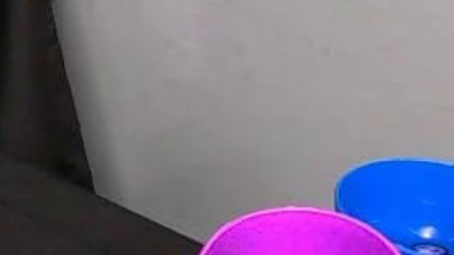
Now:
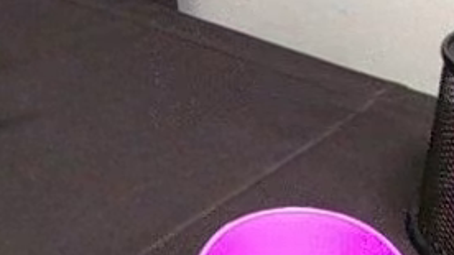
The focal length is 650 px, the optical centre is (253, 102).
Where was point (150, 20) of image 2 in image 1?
[15, 194]
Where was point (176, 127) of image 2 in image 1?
out of view
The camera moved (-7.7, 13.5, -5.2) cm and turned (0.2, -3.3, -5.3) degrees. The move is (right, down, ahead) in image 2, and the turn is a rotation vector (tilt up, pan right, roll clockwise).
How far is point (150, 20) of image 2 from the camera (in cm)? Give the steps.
In image 1: (15, 194)
Lens distortion: small
With the camera's turn undone = (15, 194) rotated by (-0.2, 3.3, 5.3) degrees = (49, 174)
Shift in y = 174 − 20 = 154 px
Pixels from centre = 174 − 102 = 72 px
Depth = (focal length × move down − pixels from centre × move ahead) ÷ shift = (650 × 13.5 − 72 × (-5.2)) ÷ 154 = (8775 − (-374.4)) ÷ 154 = 9149.4 ÷ 154 = 59.4 cm
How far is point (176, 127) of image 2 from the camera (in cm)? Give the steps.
In image 1: out of view, so can't triangulate
Depth by eye ≈ 41.6 cm
